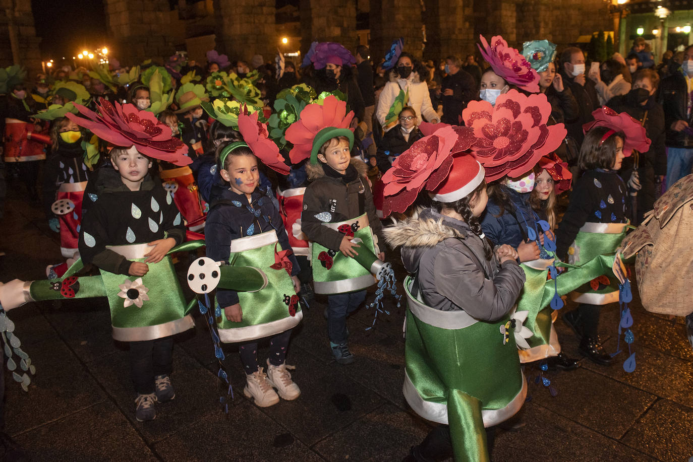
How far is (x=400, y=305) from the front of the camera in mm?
4965

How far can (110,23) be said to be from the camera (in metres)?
15.3

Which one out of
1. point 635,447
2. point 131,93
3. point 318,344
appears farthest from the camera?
point 131,93

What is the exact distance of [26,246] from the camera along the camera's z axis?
729 cm

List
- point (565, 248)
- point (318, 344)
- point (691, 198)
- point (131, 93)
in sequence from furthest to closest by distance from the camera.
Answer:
1. point (131, 93)
2. point (318, 344)
3. point (565, 248)
4. point (691, 198)

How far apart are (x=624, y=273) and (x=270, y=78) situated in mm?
11325

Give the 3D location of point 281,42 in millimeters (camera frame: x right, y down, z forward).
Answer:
(-3618, -10529, 30312)

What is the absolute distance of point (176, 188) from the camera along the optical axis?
5637 mm

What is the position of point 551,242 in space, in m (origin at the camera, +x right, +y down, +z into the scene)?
(1.12, 0.06, 2.96)

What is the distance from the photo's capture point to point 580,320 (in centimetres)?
398

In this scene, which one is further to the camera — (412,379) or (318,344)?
(318,344)

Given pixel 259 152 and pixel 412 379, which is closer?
pixel 412 379

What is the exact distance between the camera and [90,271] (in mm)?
5258

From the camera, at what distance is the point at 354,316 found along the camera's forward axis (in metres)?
4.82

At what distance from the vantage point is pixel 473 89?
10.3 meters

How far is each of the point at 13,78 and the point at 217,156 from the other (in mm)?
7291

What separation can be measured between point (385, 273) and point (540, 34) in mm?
27700

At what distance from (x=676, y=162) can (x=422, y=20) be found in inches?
694

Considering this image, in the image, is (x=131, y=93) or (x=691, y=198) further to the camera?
(x=131, y=93)

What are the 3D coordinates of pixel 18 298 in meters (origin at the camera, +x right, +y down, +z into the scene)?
(-1.73, 0.35, 2.87)

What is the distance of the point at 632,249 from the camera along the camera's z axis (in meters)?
2.33

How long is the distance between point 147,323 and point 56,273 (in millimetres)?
644

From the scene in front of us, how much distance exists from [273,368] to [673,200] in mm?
2529
